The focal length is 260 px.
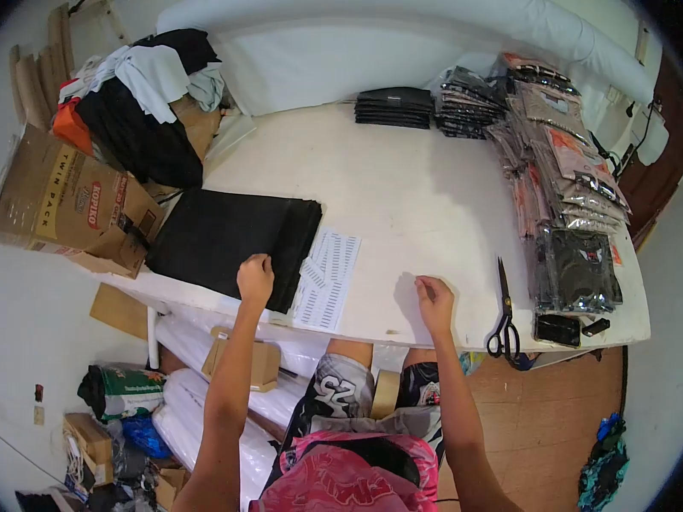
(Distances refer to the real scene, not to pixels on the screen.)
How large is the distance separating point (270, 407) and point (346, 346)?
771 mm

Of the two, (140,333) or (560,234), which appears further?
(140,333)

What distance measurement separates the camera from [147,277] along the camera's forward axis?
629 mm

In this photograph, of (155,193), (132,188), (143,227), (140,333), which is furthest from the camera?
(140,333)

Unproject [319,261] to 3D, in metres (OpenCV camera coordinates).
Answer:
(-0.052, 0.013, 0.619)

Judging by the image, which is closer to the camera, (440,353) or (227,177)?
(440,353)

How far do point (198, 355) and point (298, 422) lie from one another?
0.933 metres

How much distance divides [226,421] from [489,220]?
748mm

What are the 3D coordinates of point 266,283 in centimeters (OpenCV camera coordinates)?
(-14.9, 5.5, 50.6)

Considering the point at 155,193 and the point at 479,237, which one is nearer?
the point at 479,237

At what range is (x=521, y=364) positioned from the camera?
1.057 m

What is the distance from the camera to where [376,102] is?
2.744 feet

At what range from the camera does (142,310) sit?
1.247m

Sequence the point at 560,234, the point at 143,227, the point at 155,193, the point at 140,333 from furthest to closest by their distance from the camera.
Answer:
the point at 140,333 → the point at 155,193 → the point at 143,227 → the point at 560,234

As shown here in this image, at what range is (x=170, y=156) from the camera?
670mm

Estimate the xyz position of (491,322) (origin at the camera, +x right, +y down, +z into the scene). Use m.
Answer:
(0.335, 0.143, 0.501)

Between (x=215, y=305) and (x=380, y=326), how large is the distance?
0.391 metres

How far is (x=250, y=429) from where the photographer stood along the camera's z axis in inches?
40.18

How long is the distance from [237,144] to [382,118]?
551mm

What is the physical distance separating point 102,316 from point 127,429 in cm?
63.9

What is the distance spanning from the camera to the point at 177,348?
1207 mm

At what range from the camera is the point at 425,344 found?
0.511 meters

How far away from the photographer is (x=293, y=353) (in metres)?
1.146
